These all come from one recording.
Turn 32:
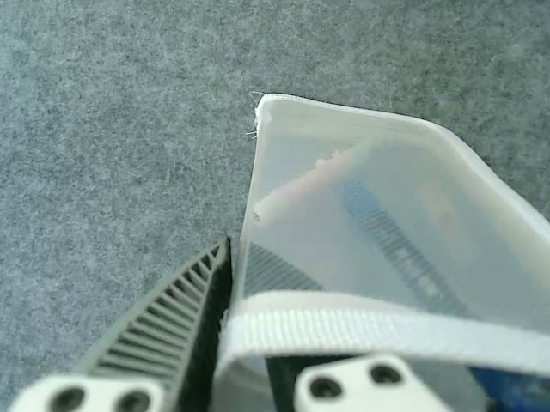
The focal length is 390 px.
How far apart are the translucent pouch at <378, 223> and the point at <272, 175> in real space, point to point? 5.9 cm
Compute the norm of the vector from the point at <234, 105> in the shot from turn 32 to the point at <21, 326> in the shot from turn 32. 20.6 cm
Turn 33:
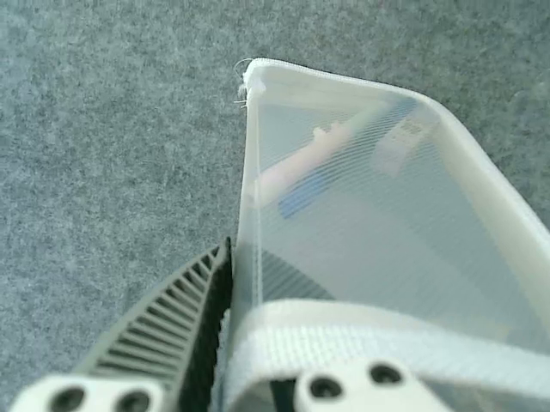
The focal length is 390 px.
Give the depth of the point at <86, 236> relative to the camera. 23.8 cm
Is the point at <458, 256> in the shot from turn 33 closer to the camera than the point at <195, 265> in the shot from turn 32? Nope
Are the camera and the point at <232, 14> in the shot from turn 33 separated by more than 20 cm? Yep
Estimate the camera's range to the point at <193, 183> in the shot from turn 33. 23.9 cm
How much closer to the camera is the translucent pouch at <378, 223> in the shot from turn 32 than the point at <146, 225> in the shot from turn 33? 4.6 cm
